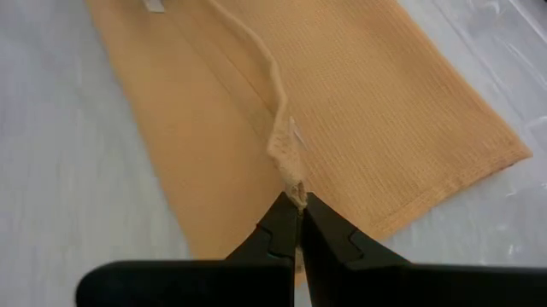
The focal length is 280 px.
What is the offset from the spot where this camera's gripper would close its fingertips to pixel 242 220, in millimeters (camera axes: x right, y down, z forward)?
(-31, 23, 66)

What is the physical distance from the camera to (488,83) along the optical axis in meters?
0.258

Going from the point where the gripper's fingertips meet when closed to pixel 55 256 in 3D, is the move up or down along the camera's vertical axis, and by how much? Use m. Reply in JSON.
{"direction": "down", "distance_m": 0.040}

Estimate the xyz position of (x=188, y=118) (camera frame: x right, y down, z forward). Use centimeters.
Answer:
(-6.3, -2.7, 20.3)

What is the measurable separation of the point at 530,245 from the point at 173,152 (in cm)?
25.8

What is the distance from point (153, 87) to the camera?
0.688 feet

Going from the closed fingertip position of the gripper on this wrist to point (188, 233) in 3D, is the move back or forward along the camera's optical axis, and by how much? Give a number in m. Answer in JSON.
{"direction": "forward", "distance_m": 0.063}

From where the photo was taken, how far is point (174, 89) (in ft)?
0.693

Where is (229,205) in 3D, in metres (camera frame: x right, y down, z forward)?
(-0.029, 0.033, 0.180)

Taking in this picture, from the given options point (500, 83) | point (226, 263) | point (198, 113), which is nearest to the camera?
point (226, 263)

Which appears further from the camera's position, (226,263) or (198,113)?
(198,113)

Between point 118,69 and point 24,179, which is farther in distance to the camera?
point 118,69

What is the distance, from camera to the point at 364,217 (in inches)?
6.92

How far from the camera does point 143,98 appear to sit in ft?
0.674

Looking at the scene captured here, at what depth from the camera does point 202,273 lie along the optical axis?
3.5cm

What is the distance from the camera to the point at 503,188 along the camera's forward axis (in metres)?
0.211

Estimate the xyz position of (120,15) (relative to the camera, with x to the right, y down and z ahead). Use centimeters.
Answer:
(-13.0, -11.7, 23.1)

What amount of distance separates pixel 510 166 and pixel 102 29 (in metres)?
0.350

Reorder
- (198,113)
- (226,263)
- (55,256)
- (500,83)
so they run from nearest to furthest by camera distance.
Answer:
(226,263) < (55,256) < (198,113) < (500,83)

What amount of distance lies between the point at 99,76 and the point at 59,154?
2.69 inches

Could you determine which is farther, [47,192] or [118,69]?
[118,69]

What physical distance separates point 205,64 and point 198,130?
0.058 meters

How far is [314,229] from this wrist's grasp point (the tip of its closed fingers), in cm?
3.1

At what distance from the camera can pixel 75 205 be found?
0.172 m

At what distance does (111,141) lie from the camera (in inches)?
7.58

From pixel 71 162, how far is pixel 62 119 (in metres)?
0.036

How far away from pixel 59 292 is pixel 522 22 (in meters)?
0.475
